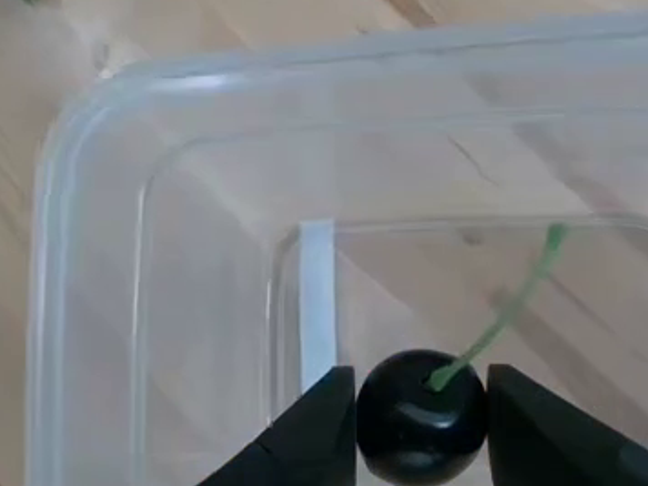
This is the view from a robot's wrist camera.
Right now, the dark cherry located at (423, 425) is 0.4 in from the gripper tips.
